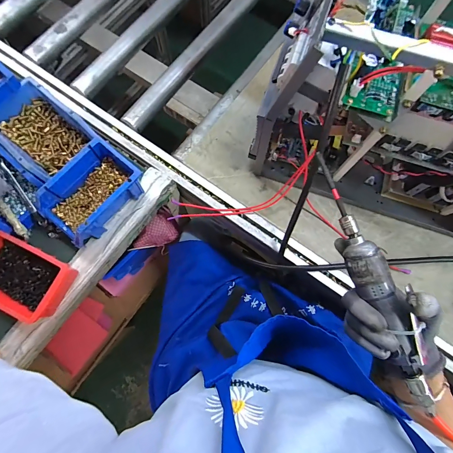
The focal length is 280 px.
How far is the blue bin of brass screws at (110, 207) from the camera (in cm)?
48.6
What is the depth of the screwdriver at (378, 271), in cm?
32.4
